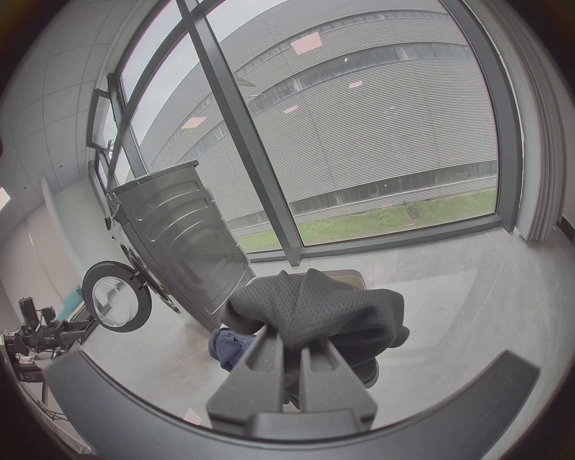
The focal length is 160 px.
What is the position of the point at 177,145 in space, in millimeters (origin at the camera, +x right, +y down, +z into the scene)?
(-966, -732, 1072)

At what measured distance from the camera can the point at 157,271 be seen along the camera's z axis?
1.401 feet

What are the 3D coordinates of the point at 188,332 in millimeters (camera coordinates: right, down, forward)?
(-679, 700, 817)

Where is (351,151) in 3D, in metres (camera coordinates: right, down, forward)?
(0.337, -0.420, 0.745)

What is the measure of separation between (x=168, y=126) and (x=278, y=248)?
1.477 m

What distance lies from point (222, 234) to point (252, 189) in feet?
1.498

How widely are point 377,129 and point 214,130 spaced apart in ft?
3.298

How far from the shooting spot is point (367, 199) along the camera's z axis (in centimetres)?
85.1

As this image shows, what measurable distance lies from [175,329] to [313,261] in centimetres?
115.8

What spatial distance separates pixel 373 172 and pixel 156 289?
4.538 ft

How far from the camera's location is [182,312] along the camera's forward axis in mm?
546

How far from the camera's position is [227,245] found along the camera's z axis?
722mm

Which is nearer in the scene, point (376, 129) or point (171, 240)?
point (171, 240)

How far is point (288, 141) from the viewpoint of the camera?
82.5 cm

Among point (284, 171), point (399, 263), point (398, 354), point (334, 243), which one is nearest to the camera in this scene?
point (398, 354)

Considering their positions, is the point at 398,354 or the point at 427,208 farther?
the point at 427,208

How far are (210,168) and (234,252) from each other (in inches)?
29.38

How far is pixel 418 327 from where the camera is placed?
422mm

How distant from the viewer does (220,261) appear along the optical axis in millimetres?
670

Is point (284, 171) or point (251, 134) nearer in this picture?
point (251, 134)

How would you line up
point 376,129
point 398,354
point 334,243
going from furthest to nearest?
point 334,243 → point 376,129 → point 398,354

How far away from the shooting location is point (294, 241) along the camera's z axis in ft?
3.502

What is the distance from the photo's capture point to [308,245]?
116.4 cm
